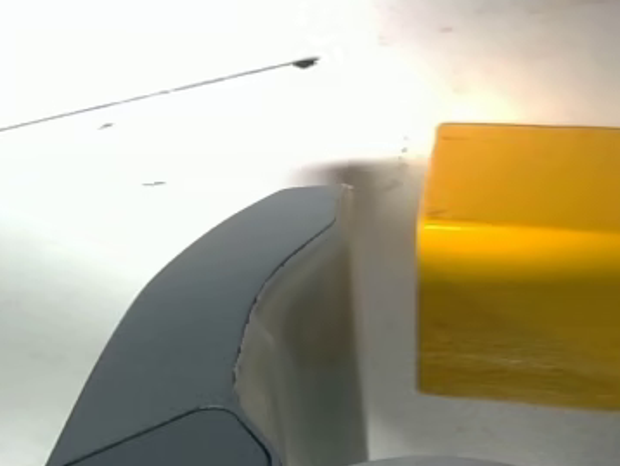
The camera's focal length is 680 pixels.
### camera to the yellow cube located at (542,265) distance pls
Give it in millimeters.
108 mm.

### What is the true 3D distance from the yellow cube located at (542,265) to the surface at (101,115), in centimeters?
10.5 cm.

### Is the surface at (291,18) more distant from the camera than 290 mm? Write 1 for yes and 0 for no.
0

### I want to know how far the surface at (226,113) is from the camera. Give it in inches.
6.0 in.

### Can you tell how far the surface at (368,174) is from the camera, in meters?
0.151 m.

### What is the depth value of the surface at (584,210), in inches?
4.3 in.

